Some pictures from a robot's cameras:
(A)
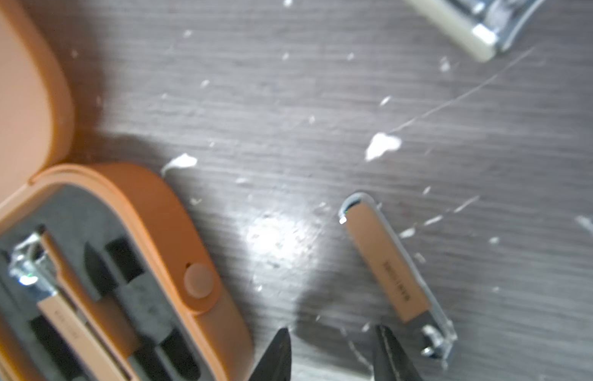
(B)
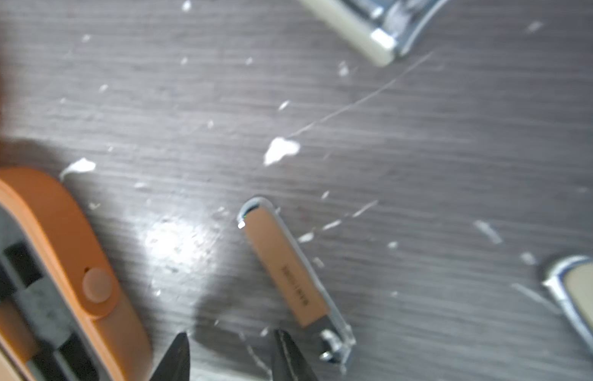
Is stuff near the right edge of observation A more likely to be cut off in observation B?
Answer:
No.
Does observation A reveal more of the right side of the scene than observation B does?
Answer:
No.
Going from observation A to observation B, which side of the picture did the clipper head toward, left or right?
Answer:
Left.
